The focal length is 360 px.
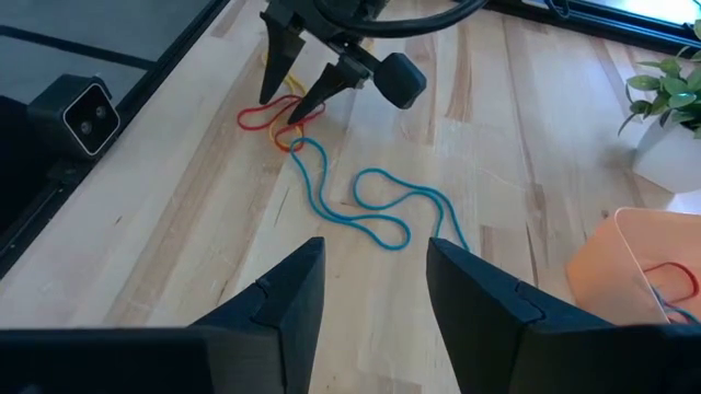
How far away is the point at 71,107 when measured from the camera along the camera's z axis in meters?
0.244

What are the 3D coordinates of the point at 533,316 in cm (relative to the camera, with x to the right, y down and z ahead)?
(3.3, 2.1, 6.2)

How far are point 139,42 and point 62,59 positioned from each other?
0.977ft

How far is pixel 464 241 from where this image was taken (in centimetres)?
29.3

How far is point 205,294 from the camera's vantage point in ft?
0.776

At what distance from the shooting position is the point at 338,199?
29.8 cm

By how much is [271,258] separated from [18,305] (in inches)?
6.00

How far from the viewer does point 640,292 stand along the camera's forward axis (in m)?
0.218

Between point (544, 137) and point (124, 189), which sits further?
point (544, 137)

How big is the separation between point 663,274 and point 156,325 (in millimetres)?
398

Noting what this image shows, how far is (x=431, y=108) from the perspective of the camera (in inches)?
15.16

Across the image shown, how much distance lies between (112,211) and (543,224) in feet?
1.155

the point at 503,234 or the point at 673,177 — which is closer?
the point at 503,234

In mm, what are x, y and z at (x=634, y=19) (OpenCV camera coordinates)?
(455, -279, 562)

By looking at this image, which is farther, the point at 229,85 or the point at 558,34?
the point at 558,34

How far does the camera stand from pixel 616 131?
0.415 metres

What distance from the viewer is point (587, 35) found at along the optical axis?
0.550m
